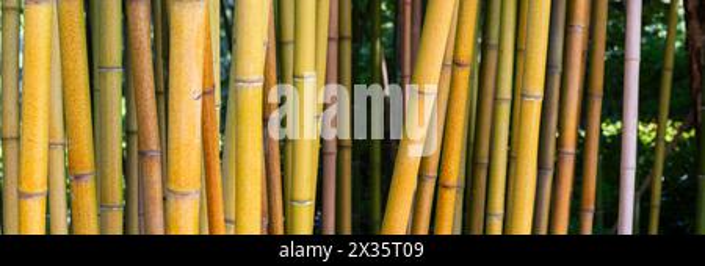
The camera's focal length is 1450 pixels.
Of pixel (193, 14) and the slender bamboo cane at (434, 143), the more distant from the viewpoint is the slender bamboo cane at (434, 143).
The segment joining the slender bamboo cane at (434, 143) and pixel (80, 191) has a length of 2.8 ft.
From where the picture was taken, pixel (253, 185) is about 10.0 ft away.
